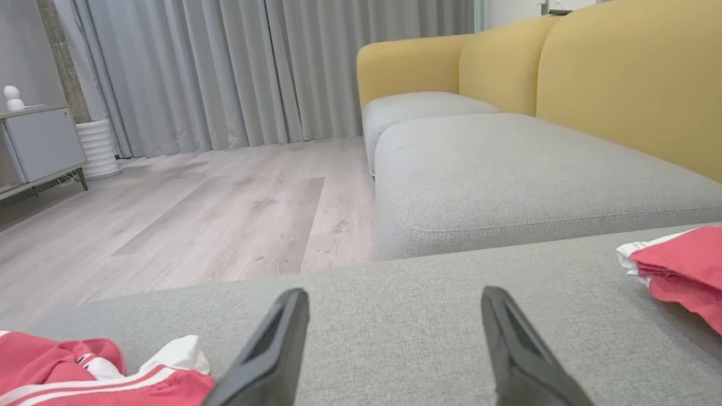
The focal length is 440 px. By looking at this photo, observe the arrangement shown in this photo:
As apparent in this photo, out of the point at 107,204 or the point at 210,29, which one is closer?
the point at 107,204

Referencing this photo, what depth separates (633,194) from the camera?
2.065 feet

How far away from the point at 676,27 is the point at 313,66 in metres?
3.051

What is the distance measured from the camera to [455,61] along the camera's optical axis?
2774mm

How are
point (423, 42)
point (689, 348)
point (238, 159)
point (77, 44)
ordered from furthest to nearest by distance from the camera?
point (77, 44) → point (238, 159) → point (423, 42) → point (689, 348)

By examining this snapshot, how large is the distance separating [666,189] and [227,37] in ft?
11.624

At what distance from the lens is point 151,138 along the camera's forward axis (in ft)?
12.432

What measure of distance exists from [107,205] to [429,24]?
8.692ft

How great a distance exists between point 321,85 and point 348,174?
1.485 metres

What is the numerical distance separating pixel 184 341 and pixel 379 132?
1.587 m

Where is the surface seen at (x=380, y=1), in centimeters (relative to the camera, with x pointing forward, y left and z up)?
(356.6, -15.7, 153.2)

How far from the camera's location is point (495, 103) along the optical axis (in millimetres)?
2057

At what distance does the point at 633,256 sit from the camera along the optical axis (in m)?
0.294

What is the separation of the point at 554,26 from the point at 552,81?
21.0 centimetres

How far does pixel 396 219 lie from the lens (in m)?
0.711

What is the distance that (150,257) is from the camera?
1573 millimetres

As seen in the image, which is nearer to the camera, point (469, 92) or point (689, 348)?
point (689, 348)

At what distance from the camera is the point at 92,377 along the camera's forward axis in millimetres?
234

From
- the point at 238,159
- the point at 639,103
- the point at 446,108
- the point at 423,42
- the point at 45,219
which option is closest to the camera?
the point at 639,103

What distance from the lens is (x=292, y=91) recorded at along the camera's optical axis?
12.216ft

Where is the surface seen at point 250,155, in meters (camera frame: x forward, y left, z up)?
(3.326, 0.796, 0.335)

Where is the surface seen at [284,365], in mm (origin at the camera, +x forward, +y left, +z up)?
(78, 14, -30)
